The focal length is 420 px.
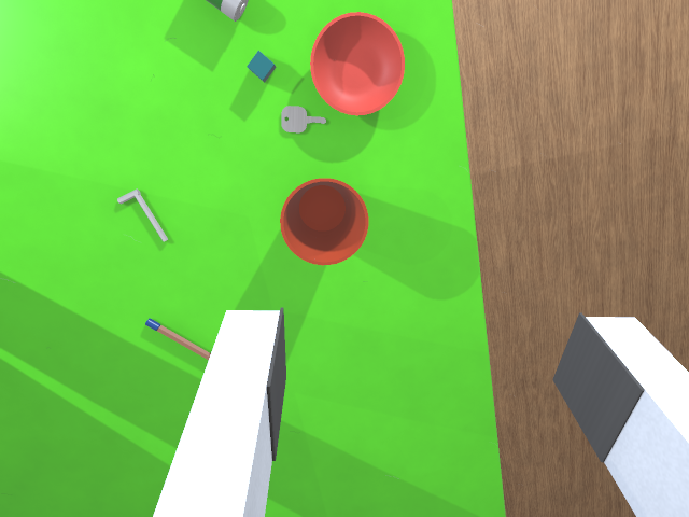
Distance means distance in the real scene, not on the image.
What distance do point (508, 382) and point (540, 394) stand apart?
0.384 feet

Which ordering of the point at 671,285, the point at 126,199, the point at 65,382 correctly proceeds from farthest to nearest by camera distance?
the point at 671,285 → the point at 65,382 → the point at 126,199

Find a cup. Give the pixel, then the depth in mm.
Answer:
[324, 221], 456 mm

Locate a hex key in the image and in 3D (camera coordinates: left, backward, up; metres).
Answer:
(145,210), at (0.205, -0.437, 0.049)

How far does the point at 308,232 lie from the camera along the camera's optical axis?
44.3cm

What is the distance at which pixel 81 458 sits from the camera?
518mm

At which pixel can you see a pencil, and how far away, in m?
(178,338), 0.476 m

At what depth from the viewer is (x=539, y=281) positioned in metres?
1.195

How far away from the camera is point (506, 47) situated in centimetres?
101.7

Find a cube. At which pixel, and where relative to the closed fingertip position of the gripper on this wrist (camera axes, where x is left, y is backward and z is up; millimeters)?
(262, 66), offset (97, -290, 201)

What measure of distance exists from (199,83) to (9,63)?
17.3 cm

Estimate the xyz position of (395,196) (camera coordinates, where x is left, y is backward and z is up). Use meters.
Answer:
(-0.055, -0.459, 0.067)

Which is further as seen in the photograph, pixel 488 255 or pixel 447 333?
pixel 488 255

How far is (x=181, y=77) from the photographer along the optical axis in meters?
0.410

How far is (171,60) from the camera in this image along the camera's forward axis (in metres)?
0.405

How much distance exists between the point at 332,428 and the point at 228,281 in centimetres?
22.8

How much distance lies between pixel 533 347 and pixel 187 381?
1.063m

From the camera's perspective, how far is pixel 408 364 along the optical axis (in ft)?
1.698

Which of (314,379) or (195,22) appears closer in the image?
(195,22)

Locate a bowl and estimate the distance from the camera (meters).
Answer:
(357, 64), 0.415 meters

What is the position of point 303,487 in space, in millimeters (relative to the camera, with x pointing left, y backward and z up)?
(54, -556, -300)

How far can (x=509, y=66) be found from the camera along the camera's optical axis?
1.029 meters
